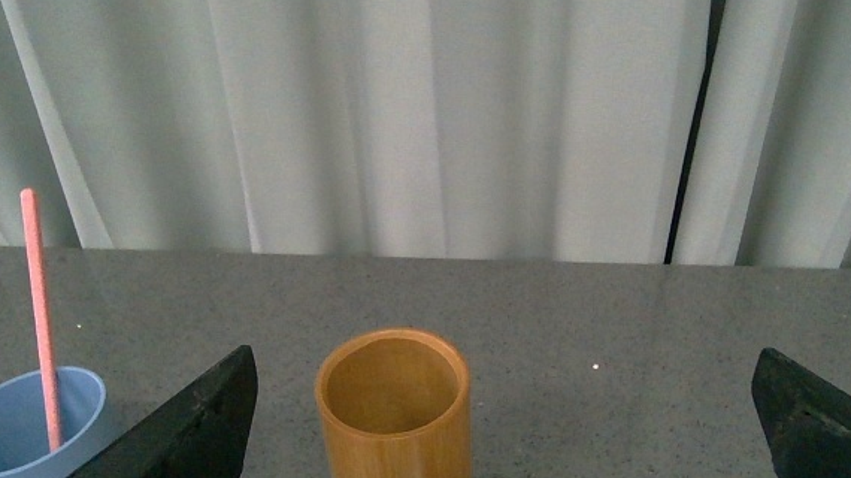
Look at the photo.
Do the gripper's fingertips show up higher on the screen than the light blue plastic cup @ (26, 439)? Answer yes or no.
yes

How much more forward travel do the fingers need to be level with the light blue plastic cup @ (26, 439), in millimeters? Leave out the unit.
173

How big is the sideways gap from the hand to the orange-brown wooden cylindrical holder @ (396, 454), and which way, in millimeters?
left: 31

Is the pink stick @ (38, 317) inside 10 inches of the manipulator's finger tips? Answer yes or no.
no

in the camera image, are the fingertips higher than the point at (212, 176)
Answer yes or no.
no

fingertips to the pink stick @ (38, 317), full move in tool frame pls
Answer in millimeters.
left: 248, then down: 149, then forward: 198

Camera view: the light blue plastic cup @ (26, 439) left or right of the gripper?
left

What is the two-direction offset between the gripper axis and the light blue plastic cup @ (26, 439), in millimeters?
left: 267, then down: 225

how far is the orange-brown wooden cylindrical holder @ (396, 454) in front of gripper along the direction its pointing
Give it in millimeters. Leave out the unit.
114

